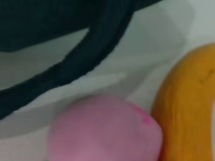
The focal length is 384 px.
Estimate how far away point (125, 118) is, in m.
0.221
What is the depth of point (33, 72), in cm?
26.1
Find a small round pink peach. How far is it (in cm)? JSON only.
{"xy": [105, 153], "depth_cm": 20.7}
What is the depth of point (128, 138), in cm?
21.2
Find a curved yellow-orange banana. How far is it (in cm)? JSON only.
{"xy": [199, 119], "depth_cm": 23.2}
